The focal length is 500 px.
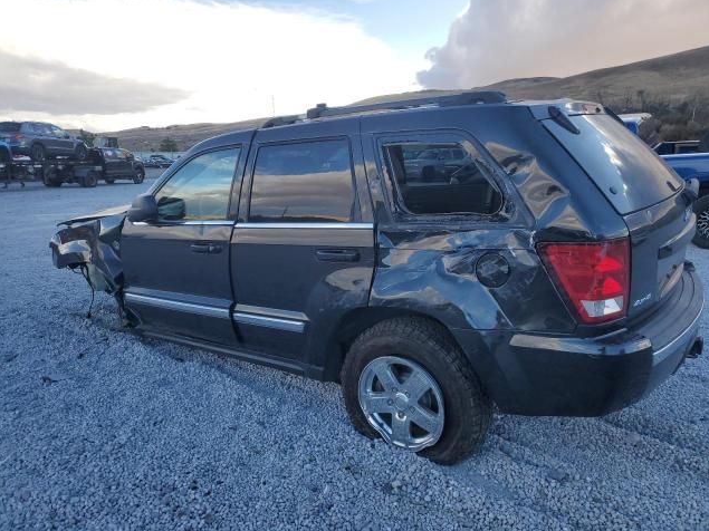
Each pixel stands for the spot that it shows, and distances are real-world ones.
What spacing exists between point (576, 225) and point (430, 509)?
1438 millimetres

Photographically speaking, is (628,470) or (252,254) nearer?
(628,470)

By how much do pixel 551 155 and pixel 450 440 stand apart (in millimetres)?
1466

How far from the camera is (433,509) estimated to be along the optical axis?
2323mm

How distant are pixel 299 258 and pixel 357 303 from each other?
47cm

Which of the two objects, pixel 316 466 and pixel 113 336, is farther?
pixel 113 336

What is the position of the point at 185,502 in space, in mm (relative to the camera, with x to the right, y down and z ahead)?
(-812, 1142, 2412)

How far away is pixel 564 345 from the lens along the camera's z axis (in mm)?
2160

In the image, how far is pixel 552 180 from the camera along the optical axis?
2153 millimetres

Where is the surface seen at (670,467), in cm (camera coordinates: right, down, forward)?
(160, 102, 253)

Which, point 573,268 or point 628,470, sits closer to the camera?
point 573,268

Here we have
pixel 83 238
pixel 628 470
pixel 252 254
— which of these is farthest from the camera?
pixel 83 238

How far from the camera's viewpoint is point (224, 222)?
10.6 feet

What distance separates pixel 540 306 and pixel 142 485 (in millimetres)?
2133

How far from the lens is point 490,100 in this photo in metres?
2.50

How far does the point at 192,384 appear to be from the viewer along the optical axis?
141 inches

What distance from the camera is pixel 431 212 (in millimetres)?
2497

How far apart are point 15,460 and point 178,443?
861 millimetres

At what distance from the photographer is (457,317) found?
235cm

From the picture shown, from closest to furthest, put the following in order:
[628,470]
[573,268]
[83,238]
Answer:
[573,268] → [628,470] → [83,238]

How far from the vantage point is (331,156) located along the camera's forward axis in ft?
9.25

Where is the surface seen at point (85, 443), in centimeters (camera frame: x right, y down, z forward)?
(-156, 103, 290)

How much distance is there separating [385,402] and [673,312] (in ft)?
4.99
